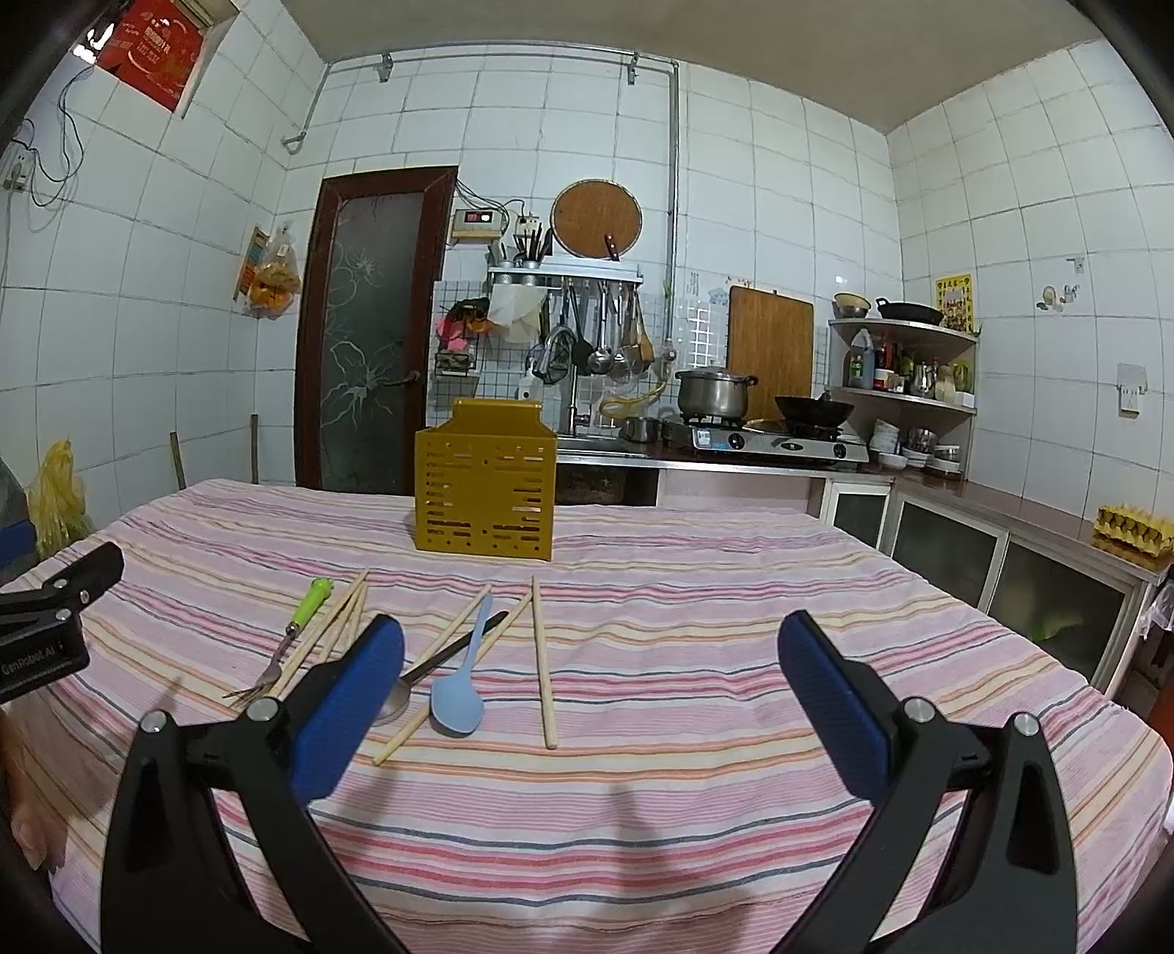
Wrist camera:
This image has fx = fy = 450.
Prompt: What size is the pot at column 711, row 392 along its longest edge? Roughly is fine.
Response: about 23 centimetres

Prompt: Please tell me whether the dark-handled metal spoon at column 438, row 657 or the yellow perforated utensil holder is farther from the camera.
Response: the yellow perforated utensil holder

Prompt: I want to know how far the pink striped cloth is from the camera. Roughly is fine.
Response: about 16 centimetres

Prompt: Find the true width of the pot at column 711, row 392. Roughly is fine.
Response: about 17 centimetres

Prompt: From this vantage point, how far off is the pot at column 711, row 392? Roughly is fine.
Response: about 141 centimetres

